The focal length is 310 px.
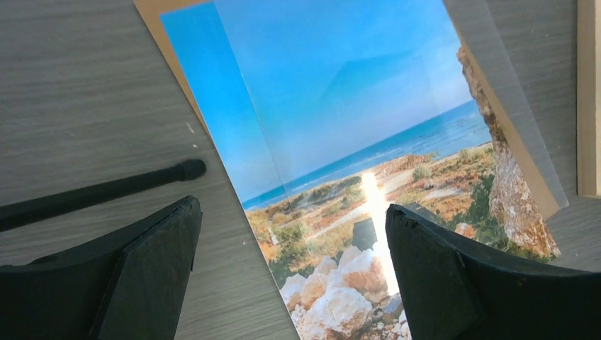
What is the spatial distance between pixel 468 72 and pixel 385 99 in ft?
0.366

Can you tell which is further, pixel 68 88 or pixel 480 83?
pixel 480 83

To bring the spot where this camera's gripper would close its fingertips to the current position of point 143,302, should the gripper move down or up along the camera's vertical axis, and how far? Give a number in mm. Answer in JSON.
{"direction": "down", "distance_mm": 22}

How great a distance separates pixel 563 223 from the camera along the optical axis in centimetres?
35.4

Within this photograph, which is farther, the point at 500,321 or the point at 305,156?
the point at 305,156

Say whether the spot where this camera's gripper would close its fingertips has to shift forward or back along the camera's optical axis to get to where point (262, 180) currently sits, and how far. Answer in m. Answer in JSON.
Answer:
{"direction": "forward", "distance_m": 0.143}

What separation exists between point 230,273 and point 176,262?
0.173m

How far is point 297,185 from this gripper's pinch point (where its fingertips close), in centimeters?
14.9

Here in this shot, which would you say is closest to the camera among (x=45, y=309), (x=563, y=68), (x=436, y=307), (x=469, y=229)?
(x=45, y=309)

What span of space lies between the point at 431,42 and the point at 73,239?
0.409 meters

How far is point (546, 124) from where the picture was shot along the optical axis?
365 millimetres

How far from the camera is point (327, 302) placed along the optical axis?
289 millimetres

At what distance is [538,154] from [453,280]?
363 millimetres

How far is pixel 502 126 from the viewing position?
348mm

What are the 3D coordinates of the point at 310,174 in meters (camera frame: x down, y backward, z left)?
(0.004, -0.302, -0.010)

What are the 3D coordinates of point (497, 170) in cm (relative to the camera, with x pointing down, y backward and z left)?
(0.0, -34.1, -22.1)

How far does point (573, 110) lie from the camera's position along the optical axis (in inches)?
14.77

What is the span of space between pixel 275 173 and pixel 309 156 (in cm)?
3.8

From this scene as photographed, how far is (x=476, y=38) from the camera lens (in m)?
0.360

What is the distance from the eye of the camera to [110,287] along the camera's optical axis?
0.077 m

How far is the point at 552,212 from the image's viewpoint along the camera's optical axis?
1.143 ft

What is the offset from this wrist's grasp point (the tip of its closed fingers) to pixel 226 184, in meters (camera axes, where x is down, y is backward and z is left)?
(-0.005, -0.139, 0.066)

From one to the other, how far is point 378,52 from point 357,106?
6.7cm

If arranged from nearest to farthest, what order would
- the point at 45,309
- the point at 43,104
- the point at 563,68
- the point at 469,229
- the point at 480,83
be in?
the point at 45,309, the point at 43,104, the point at 469,229, the point at 480,83, the point at 563,68

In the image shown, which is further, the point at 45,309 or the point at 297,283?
the point at 297,283

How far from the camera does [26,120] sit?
0.865ft

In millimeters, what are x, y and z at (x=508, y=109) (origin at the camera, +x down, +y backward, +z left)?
(-72, -357, -245)
